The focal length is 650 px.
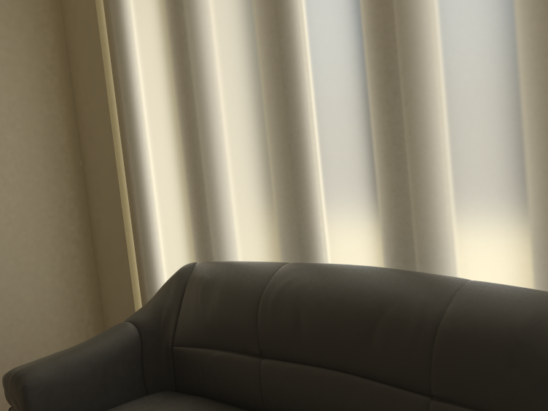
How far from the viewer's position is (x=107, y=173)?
142 inches

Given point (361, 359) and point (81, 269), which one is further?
point (81, 269)

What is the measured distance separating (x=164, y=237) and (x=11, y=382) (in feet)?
3.69

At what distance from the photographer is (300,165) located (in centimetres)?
263

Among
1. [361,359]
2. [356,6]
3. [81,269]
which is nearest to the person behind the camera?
[361,359]

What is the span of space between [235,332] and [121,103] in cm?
154

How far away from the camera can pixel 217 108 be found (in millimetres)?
2899

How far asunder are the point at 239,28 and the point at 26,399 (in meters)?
1.68

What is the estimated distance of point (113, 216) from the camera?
363 centimetres

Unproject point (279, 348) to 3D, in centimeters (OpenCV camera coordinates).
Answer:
(2, 50, 228)

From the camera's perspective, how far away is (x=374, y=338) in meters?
2.02

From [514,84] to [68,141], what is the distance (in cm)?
257

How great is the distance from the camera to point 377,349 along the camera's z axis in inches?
79.0

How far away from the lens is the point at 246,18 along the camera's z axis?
2690 mm

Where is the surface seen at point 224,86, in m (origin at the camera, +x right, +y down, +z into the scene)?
(-0.22, -0.53, 2.85)

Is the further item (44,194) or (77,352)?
(44,194)

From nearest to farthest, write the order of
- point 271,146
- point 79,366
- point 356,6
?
point 356,6
point 79,366
point 271,146

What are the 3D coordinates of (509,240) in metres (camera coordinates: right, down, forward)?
(0.76, 0.11, 2.10)

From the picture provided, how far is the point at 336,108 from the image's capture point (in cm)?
246

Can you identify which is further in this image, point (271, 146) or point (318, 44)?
point (271, 146)

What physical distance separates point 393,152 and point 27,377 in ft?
5.15

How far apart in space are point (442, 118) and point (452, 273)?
0.54 metres

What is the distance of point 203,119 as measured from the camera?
2974 millimetres
